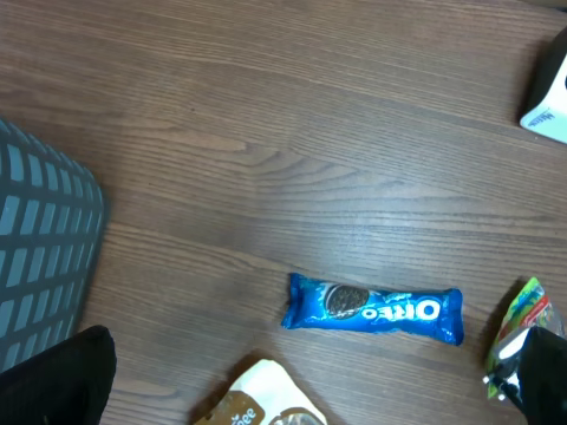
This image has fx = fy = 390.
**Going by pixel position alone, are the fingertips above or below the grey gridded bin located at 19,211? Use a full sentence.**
The fingertips appear below the grey gridded bin located at 19,211 in the picture.

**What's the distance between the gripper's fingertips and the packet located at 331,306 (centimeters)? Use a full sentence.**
The distance from the fingertips to the packet located at 331,306 is 31 cm.

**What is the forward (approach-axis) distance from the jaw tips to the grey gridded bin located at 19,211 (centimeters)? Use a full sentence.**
The approach depth from the fingertips to the grey gridded bin is about 15 cm.

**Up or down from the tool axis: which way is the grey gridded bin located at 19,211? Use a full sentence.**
To aim directly at the grey gridded bin located at 19,211, the end effector must shift, in its own frame, down.

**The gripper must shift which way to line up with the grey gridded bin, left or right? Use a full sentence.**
With respect to the fingers, the grey gridded bin is located on the left.

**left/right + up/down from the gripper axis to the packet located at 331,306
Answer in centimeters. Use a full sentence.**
To line the gripper up with the packet located at 331,306 in its own frame, it should move 2 cm right and 19 cm down.

